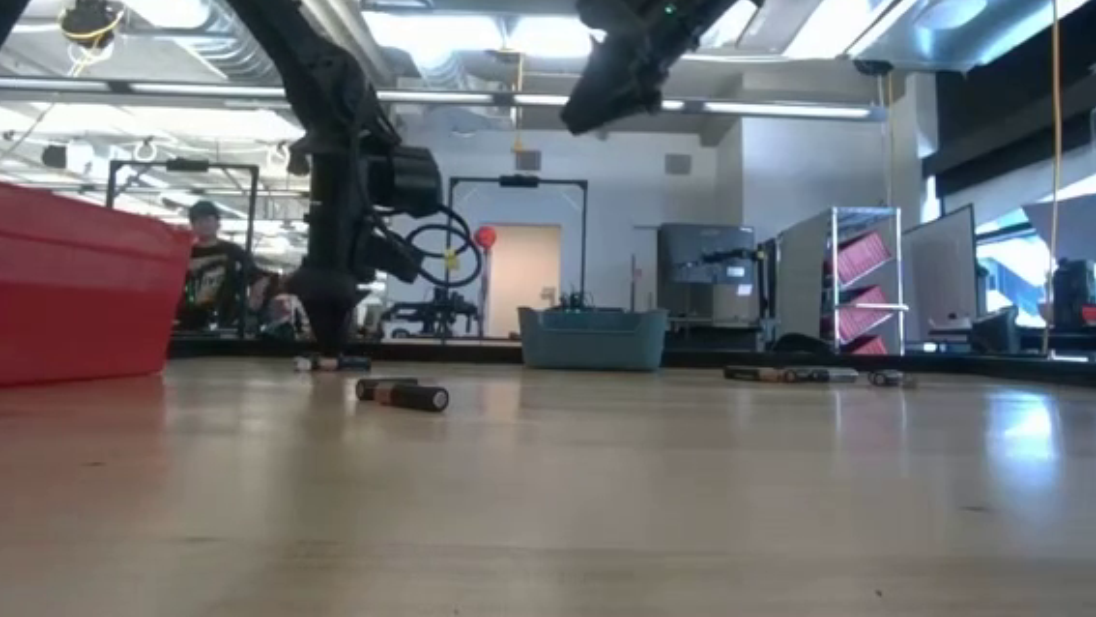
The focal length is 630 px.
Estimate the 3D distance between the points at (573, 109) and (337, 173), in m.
0.231
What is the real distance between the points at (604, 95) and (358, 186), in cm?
25.0
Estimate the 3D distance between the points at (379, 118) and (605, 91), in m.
0.225
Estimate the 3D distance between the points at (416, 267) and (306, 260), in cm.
10.3
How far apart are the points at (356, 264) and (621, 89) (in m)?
0.298
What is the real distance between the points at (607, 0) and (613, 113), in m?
0.127
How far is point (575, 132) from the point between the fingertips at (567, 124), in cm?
1.8
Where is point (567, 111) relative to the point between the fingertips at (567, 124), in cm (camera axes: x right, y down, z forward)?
0.0, -0.7, -2.3
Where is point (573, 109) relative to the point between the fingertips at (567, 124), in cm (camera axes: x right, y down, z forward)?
0.6, -0.8, -2.6
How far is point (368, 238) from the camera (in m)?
0.609
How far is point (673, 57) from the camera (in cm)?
58.3
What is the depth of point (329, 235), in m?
0.600
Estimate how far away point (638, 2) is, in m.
0.572
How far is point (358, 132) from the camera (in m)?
0.615
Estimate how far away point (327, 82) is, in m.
0.588
